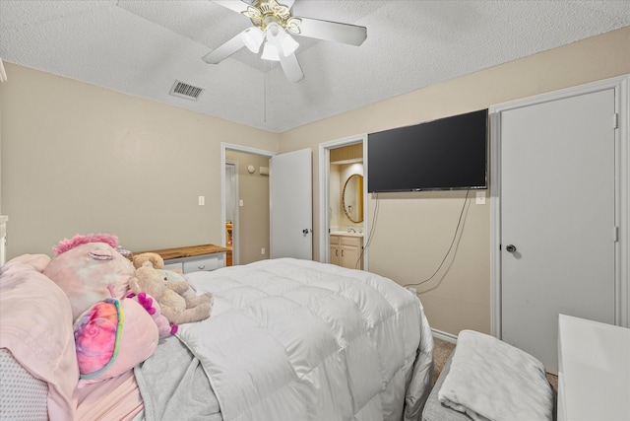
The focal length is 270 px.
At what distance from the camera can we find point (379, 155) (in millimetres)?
2961

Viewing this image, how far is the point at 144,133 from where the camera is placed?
2.90 m

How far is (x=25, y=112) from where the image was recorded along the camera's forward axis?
7.40 ft

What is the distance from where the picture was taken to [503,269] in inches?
88.7

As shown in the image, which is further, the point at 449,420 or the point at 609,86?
the point at 609,86

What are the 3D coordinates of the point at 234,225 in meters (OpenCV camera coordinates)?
(-1.39, 0.26, 4.62)

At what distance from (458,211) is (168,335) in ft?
8.01

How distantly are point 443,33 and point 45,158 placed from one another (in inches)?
140

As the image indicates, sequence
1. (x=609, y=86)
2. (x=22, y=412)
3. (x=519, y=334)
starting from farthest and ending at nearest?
(x=519, y=334), (x=609, y=86), (x=22, y=412)

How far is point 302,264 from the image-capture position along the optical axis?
2.14 m

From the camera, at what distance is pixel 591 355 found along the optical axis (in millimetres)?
1018

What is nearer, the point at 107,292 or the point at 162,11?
the point at 107,292

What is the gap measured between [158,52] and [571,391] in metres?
3.45

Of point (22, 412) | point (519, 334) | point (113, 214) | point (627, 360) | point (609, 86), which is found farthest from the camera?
point (113, 214)

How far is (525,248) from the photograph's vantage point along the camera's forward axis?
215cm

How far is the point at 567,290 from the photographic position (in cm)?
198

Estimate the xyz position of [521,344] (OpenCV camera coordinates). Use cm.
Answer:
(168, 109, 217)

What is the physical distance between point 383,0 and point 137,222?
3.07m

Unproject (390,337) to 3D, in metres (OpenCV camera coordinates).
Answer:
(0.41, 0.69, 1.44)

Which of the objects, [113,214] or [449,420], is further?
[113,214]

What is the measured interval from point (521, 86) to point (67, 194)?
4.06 metres

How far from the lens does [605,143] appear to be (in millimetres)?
1834

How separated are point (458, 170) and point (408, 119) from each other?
0.79m
